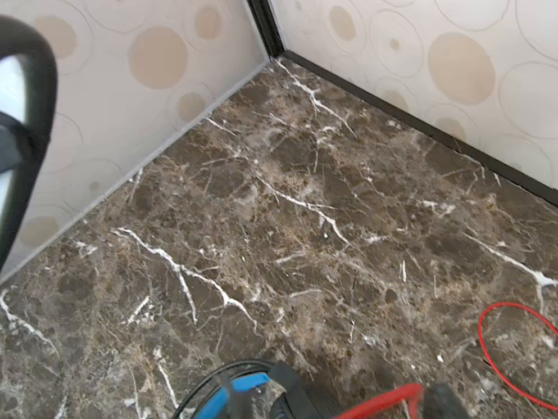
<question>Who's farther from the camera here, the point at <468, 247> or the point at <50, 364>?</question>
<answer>point at <50, 364></answer>
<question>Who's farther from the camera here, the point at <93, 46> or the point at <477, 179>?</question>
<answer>point at <93, 46></answer>
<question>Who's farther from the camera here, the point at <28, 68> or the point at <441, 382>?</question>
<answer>point at <441, 382></answer>
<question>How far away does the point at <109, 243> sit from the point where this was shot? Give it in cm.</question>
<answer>65.1</answer>
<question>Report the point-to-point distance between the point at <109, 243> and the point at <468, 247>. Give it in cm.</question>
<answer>54.0</answer>
